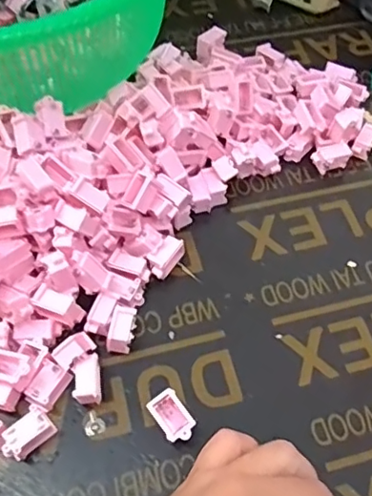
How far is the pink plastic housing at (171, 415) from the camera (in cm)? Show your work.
Endpoints: (157, 395), (188, 440)
Physical size ≈ 3.2 cm
Size in pixels = √((188 − 157)² + (440 − 395)²) = 55 px
Focal length ≈ 560 px
Distance = focal length × physical size / size in pixels = 560 × 3.2 / 55 = 32.6 cm
